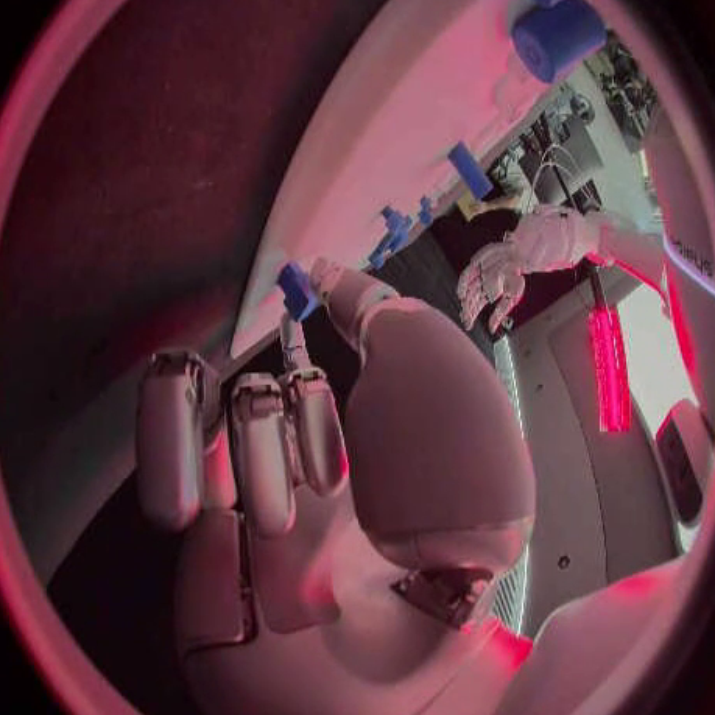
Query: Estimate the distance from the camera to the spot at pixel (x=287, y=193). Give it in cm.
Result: 7.0 centimetres
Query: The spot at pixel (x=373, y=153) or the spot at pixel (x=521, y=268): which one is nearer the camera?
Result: the spot at pixel (x=373, y=153)
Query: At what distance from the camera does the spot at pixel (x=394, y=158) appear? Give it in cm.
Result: 7.8 centimetres
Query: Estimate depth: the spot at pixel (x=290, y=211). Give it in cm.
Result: 7.5 centimetres
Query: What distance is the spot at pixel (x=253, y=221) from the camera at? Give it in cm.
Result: 7.7 centimetres
